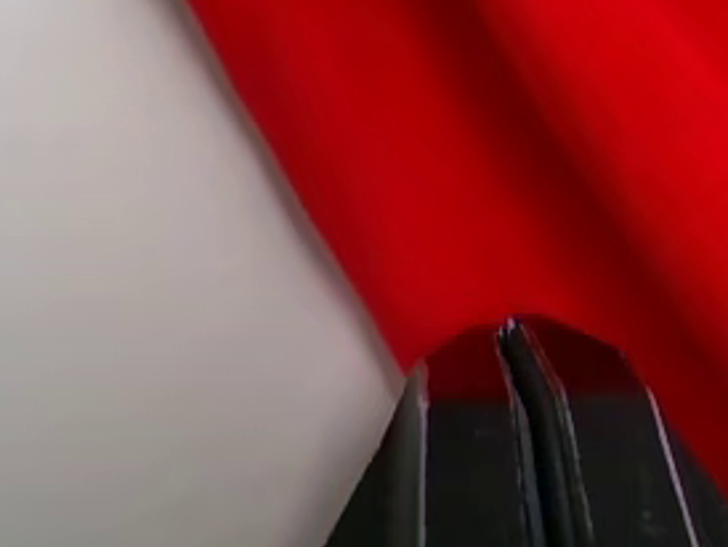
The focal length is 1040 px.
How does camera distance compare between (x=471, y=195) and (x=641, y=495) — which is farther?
(x=471, y=195)

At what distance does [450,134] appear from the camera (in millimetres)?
103

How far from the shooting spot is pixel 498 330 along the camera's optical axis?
0.089m

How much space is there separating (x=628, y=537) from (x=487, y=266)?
3.9 cm

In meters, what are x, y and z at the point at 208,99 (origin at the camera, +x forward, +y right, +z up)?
(0.109, -0.016, 0.018)

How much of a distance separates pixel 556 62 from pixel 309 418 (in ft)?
0.136

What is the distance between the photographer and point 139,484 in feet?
0.311

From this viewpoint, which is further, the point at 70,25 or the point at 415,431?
the point at 70,25

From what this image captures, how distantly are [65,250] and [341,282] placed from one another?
2.7 centimetres

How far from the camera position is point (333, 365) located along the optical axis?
100 millimetres

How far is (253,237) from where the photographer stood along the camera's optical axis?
104 millimetres

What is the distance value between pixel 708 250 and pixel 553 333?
19mm

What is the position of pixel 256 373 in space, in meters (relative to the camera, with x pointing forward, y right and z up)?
(0.099, -0.010, -0.009)

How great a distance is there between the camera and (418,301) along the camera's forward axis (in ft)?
0.321

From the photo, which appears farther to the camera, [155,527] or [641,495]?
[155,527]

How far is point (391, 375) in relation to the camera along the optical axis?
0.322 ft

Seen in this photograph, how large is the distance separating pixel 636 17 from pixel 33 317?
0.066 metres

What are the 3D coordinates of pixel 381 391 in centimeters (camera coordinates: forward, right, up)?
(9.8, 0.2, -1.1)

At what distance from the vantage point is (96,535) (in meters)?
0.093

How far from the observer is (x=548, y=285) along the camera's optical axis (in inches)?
3.82

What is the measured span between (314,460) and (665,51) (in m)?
0.052
